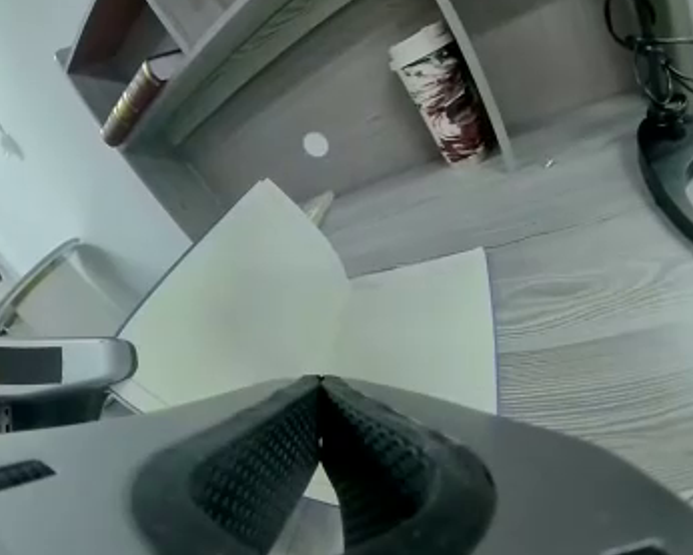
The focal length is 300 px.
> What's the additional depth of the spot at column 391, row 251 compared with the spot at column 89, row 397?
20.7 cm
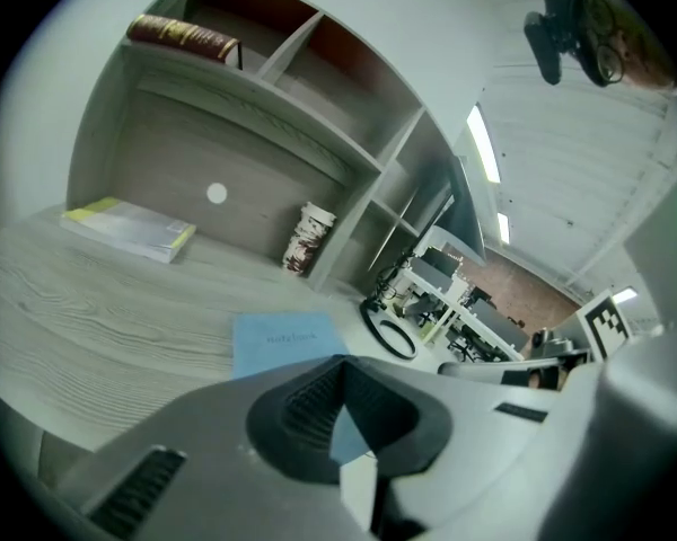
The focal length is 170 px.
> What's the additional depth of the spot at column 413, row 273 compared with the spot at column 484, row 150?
132.9 cm
